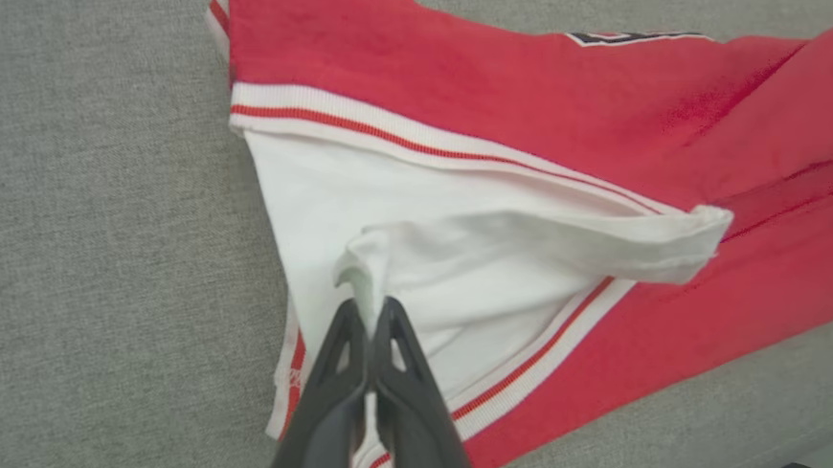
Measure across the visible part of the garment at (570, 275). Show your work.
True size ≈ 17.5 cm
Endpoints: (553, 437), (598, 33)
Size in pixels = sqrt((598 - 553)^2 + (437 - 33)^2) = 406 px
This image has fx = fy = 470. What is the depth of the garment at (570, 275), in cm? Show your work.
Distance = focal length * true size / size in pixels = 470 * 17.5 / 406 = 20.3 cm
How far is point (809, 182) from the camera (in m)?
0.215
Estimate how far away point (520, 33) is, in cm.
19.6
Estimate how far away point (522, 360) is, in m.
0.174
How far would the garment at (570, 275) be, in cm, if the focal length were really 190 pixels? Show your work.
Distance = focal length * true size / size in pixels = 190 * 17.5 / 406 = 8.2 cm
